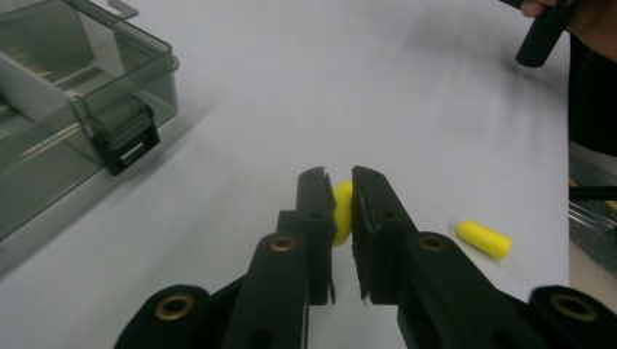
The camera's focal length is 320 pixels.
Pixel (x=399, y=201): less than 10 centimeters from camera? yes
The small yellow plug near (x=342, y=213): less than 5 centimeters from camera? no
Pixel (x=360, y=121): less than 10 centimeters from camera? no
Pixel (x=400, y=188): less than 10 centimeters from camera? no
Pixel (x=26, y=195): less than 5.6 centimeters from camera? no
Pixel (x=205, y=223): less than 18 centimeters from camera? yes
